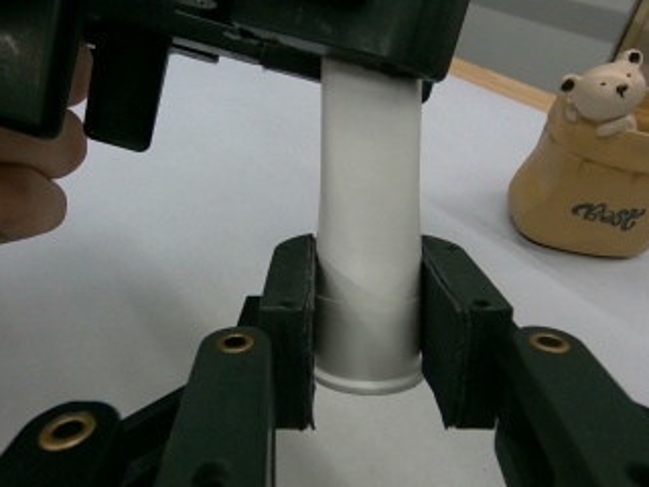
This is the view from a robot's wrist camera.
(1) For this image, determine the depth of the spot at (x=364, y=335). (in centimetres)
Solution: Roughly 8.7 cm.
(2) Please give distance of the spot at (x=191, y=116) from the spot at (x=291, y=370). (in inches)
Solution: Roughly 13.0 in.
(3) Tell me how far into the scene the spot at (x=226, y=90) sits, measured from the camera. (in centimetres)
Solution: Roughly 40.4 cm.
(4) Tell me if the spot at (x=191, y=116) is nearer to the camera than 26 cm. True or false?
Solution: False.
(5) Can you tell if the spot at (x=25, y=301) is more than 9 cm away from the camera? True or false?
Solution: True.
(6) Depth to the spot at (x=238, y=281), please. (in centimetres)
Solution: Roughly 22.7 cm.
